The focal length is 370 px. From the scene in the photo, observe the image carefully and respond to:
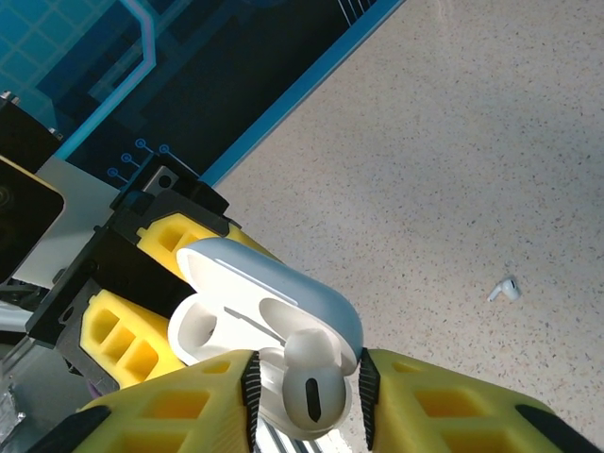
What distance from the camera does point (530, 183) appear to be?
0.432m

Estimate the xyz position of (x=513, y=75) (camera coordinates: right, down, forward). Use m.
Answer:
(0.290, -0.214, 0.503)

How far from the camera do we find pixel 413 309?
0.434 meters

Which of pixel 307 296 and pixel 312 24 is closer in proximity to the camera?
pixel 307 296

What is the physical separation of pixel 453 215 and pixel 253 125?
1.458 ft

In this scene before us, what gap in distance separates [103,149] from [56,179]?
1.833 ft

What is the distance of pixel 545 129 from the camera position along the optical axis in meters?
0.450

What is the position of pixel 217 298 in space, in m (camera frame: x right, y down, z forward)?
(-0.026, 0.020, 0.111)

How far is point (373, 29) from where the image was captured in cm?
69.0

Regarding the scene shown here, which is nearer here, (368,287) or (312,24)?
(368,287)

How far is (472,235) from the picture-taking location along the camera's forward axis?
1.437 feet

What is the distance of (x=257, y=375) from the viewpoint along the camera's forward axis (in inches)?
3.53

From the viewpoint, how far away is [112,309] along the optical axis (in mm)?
130

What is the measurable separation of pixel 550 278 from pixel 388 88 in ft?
1.246

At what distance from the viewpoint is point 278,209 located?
0.604 m

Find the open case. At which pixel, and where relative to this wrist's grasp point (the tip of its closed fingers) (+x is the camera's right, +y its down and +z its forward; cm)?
(282, 293), offset (-0.6, -1.9, -0.3)

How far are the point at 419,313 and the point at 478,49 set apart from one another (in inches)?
16.09

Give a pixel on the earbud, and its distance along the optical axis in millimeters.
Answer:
(311, 401), 85 millimeters

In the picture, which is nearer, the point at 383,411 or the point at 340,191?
the point at 383,411
